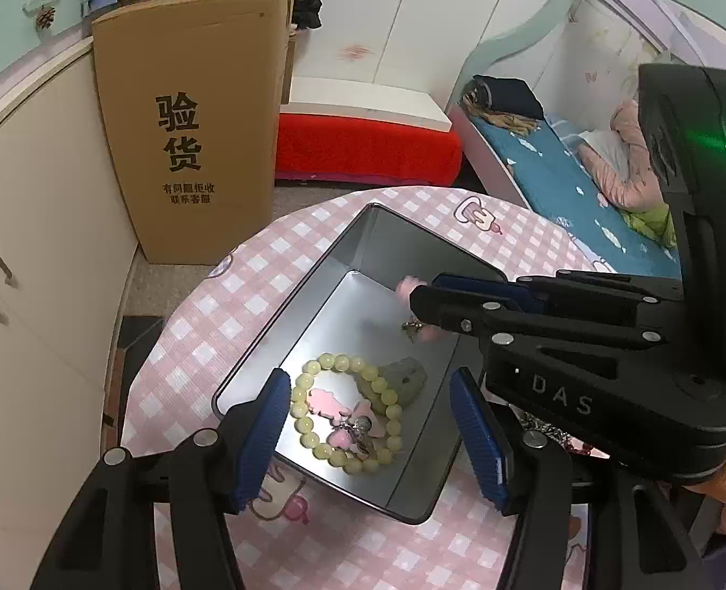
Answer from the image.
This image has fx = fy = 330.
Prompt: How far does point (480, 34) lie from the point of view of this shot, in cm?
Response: 106.2cm

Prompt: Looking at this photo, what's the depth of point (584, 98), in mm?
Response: 1302mm

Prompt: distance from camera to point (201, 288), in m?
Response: 0.210m

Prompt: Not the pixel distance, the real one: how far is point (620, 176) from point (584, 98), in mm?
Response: 624mm

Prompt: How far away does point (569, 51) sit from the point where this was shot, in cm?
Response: 107.2cm

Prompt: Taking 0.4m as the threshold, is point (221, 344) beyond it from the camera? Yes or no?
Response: No

